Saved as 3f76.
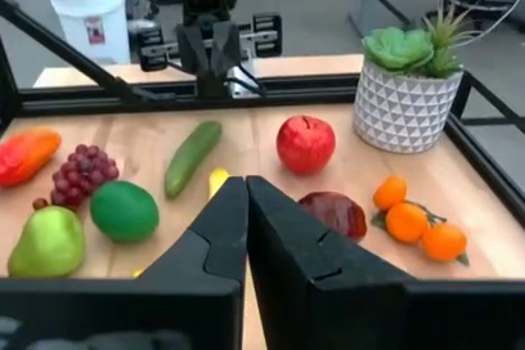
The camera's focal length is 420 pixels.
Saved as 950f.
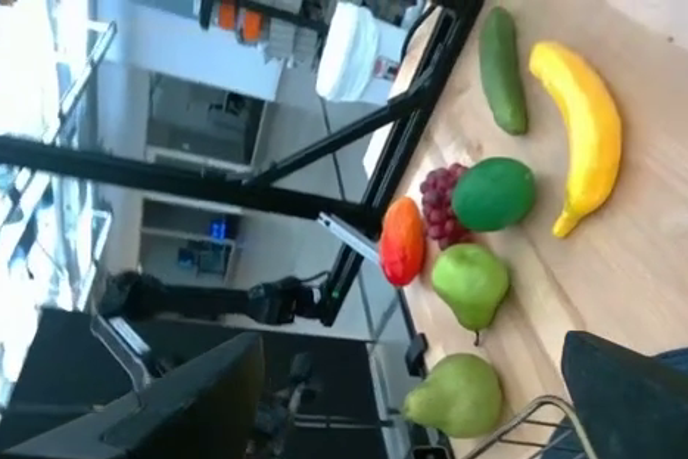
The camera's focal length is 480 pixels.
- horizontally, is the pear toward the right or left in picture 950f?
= right
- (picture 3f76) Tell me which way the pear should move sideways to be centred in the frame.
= right
